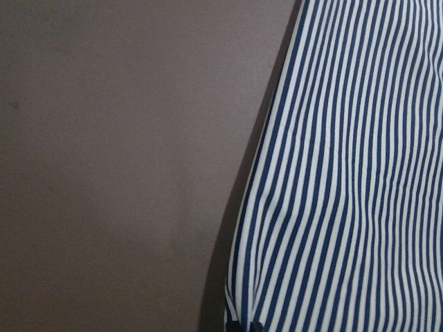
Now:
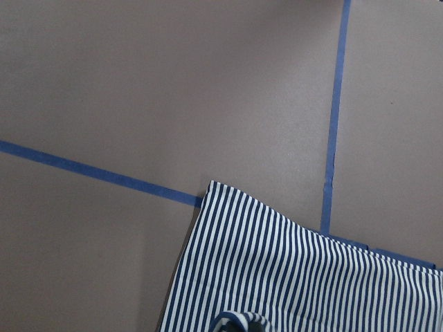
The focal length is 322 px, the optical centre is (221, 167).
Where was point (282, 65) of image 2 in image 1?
out of view
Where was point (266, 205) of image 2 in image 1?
out of view
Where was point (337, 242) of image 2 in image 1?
out of view
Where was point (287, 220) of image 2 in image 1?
out of view
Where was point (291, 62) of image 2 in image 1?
out of view
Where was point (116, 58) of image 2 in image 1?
out of view
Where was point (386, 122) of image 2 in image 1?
out of view
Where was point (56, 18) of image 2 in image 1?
out of view
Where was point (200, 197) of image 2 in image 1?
out of view
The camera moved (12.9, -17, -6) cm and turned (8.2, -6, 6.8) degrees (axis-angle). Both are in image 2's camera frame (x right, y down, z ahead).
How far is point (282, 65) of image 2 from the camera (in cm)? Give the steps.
Same point in image 1: out of view, so can't triangulate
Depth ≈ 37.8 cm
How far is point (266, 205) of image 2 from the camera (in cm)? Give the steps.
Same point in image 1: out of view, so can't triangulate
Depth ≈ 31.6 cm
